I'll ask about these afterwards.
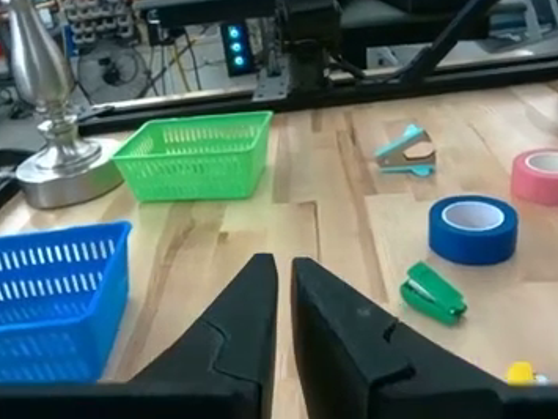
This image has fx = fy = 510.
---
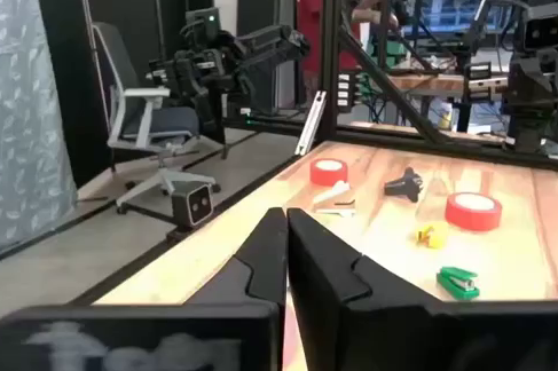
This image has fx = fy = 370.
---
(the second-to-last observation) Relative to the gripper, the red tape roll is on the right.
